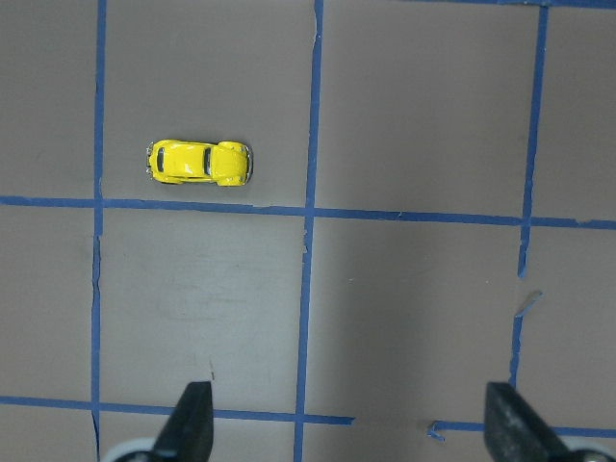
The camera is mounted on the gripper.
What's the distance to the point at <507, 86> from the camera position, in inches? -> 19.0
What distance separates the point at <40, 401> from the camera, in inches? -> 20.8
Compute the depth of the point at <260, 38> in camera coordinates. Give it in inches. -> 19.3
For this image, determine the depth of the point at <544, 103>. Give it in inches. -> 19.0
